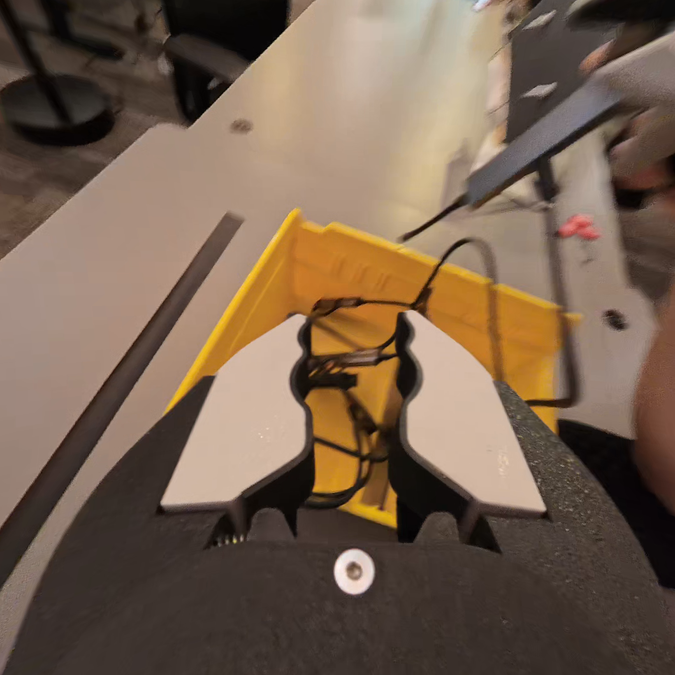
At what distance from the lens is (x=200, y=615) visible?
0.150ft

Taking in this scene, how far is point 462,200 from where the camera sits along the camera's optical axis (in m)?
0.227

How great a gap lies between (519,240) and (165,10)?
97.1 cm

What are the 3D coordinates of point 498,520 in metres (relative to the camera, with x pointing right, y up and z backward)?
(0.030, -0.033, -0.058)

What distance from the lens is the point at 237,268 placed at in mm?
385

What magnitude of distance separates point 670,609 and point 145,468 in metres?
0.450

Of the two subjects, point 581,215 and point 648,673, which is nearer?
point 648,673

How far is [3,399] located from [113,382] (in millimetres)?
76

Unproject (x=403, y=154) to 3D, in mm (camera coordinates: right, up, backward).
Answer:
(122, 330, -591)

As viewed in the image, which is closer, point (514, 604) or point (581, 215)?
point (514, 604)

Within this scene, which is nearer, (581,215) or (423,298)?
(423,298)

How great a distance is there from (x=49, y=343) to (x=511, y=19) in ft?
4.737

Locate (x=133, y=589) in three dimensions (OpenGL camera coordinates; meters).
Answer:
(-0.030, -0.038, -0.052)

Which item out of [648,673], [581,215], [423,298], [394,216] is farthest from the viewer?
[581,215]

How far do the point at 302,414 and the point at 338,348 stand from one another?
0.271 meters

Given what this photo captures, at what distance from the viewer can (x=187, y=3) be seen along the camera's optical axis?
0.823 meters

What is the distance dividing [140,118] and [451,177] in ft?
5.336

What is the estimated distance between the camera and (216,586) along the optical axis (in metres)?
0.048

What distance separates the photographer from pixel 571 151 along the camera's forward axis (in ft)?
2.297

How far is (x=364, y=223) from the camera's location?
453 millimetres

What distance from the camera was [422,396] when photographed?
0.281 feet

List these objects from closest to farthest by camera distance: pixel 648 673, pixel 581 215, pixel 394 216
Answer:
1. pixel 648 673
2. pixel 394 216
3. pixel 581 215

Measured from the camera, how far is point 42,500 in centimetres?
25.8
